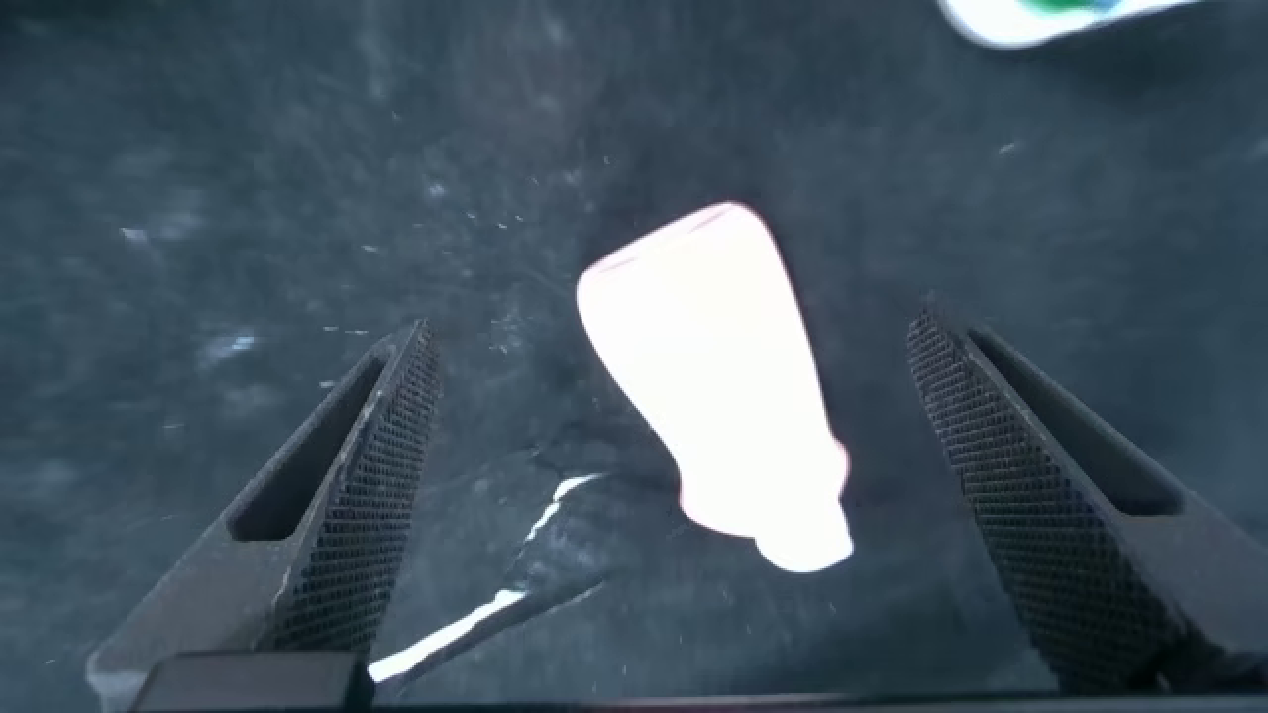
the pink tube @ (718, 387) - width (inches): 1.9
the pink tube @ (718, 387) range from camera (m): 0.172
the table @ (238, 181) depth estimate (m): 0.162
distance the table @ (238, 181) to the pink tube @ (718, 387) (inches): 5.3
